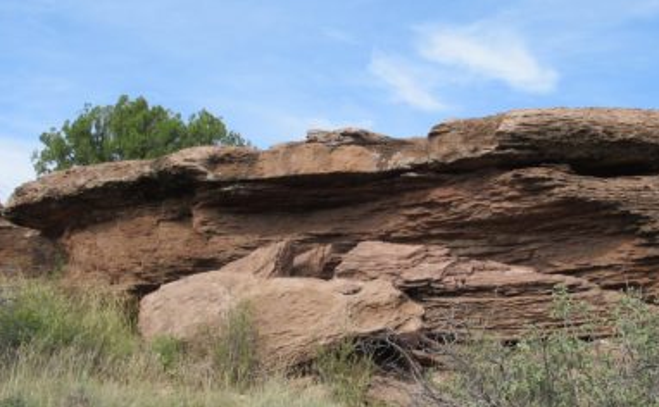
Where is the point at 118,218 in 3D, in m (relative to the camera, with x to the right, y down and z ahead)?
(-2.44, 0.18, 12.21)

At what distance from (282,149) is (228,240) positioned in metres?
1.25

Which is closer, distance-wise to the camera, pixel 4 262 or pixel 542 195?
pixel 542 195

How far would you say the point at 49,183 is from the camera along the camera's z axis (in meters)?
12.4

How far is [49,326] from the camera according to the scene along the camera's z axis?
9723mm

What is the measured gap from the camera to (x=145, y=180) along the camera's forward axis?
11.7m

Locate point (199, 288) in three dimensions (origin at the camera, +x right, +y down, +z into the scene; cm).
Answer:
(-130, 86, 1041)

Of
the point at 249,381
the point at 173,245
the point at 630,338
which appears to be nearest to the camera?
the point at 630,338

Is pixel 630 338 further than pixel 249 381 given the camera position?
No

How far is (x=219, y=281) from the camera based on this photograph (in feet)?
34.0

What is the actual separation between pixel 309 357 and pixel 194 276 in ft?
7.43

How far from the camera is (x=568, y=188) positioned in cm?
940

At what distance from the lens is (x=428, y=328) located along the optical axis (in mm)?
9112

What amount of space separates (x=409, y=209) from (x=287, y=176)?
1.33 m

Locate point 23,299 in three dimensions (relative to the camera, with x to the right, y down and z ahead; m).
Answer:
(-3.05, 0.97, 10.54)

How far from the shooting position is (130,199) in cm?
1205

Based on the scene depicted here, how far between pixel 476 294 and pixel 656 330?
4733 mm

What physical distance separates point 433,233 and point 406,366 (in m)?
1.56

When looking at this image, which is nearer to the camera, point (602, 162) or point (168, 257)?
point (602, 162)

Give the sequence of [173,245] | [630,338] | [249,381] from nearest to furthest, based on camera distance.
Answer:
[630,338], [249,381], [173,245]

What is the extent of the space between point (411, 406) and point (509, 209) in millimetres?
4340

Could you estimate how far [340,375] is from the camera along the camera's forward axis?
28.0ft

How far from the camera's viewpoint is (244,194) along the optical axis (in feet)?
36.2
